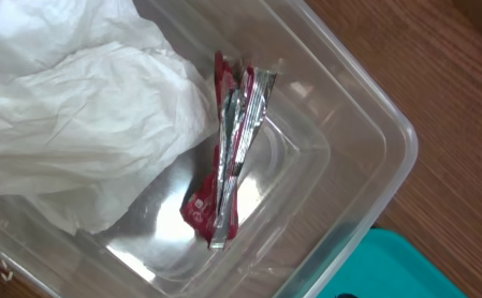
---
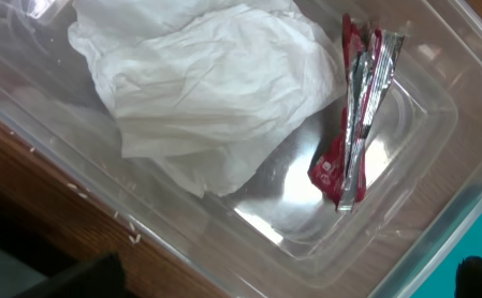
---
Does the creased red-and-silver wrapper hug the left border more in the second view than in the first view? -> no
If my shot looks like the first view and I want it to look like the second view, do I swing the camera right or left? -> left
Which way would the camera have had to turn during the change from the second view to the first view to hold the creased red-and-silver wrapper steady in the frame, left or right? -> left
